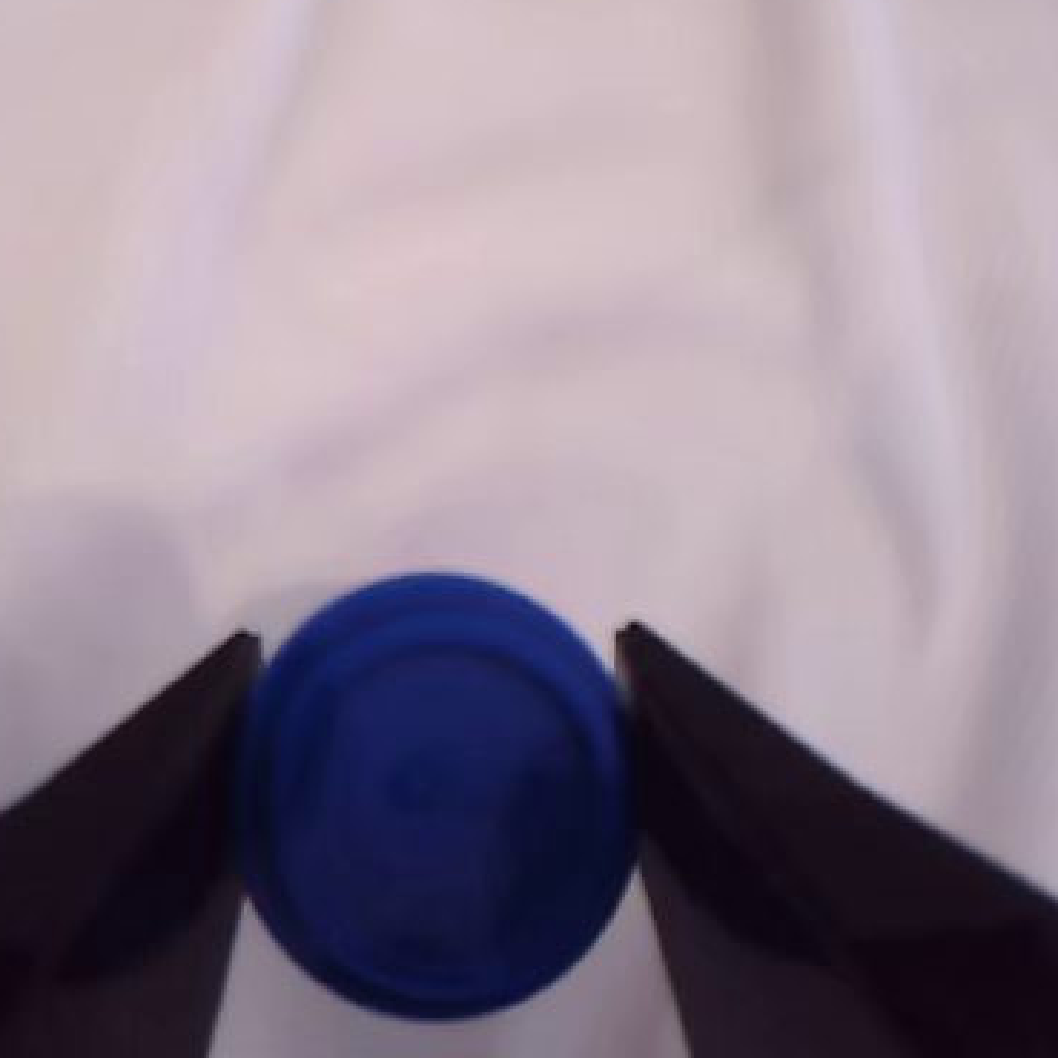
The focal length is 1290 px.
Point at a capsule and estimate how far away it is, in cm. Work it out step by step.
Location: (437, 792)
Edges: (236, 797), (632, 797)
Size in the image = 632 - 236 = 396 px
Actual size ≈ 3.2 cm
Distance from the camera = focal length · actual size / size in the image = 1290 · 3.2 / 396 = 10.4 cm
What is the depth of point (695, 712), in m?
0.108
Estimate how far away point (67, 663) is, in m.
0.176
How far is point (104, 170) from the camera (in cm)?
18.5
